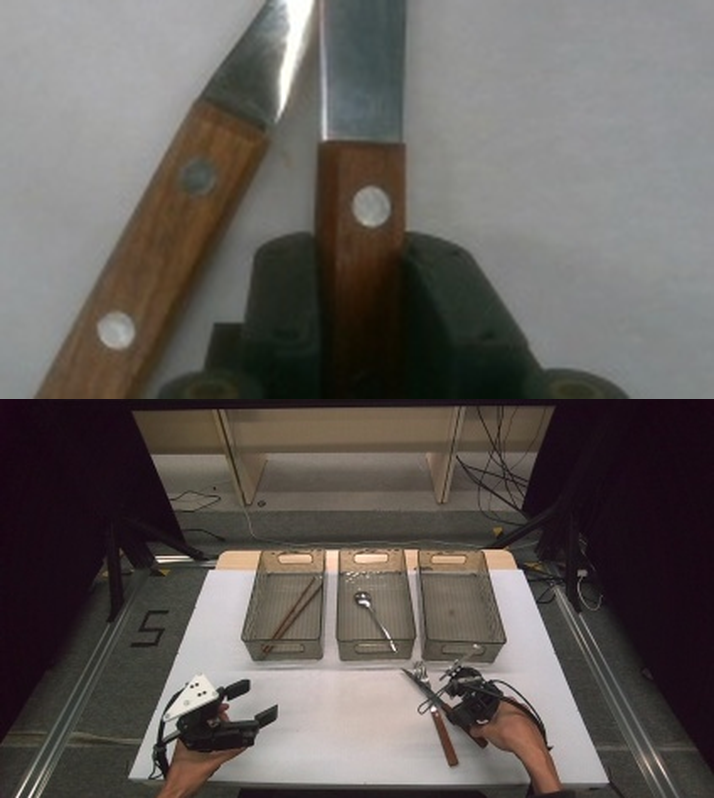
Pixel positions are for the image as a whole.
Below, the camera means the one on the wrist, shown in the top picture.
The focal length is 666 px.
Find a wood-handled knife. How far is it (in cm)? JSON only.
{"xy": [145, 287], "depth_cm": 10.3}
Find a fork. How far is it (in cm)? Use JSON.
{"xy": [361, 202], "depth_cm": 8.2}
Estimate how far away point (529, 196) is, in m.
0.113
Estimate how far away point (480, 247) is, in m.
0.114
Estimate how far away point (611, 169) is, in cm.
11.3
